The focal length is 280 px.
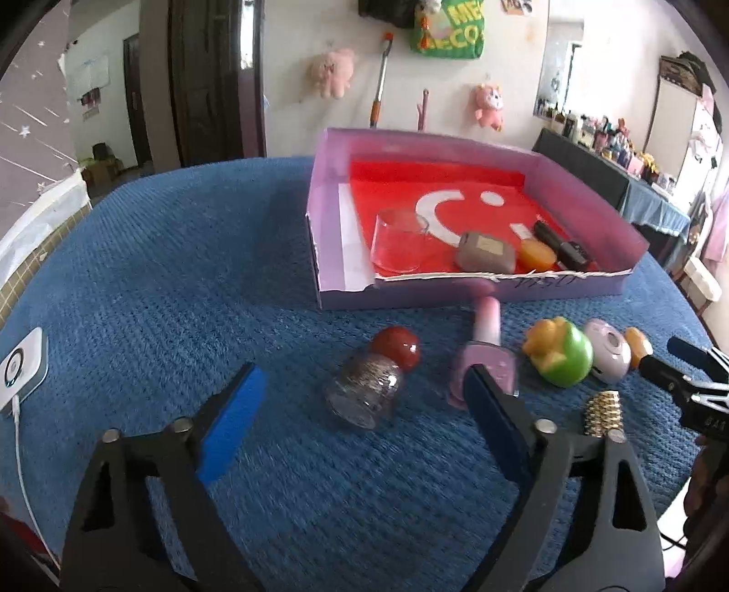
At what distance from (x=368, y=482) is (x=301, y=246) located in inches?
7.14

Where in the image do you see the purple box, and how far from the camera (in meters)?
(455, 296), 0.171 meters

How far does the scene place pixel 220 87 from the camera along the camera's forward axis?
1.745ft

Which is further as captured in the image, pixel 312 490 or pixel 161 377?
pixel 161 377

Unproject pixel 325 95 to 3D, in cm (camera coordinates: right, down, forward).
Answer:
(-15.4, -81.5, 96.3)

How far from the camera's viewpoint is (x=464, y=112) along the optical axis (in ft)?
3.661

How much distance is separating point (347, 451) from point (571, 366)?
5.19 inches

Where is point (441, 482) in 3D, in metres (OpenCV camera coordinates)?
(0.037, 0.090, 0.106)

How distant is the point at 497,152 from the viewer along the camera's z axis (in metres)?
0.316

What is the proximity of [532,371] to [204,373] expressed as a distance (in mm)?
200

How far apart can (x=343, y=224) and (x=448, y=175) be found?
0.557ft

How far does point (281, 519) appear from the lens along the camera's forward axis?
0.089 metres

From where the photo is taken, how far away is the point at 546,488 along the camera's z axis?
0.041 meters

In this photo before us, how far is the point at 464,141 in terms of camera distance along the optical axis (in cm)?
30.7

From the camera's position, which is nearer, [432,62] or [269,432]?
[269,432]

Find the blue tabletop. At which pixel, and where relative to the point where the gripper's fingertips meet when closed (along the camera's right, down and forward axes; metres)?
(150, 273), offset (-0.185, -0.050, 0.066)

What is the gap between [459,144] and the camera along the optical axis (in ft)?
1.011

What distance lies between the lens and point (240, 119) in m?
0.547

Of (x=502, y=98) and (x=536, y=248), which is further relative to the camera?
(x=502, y=98)
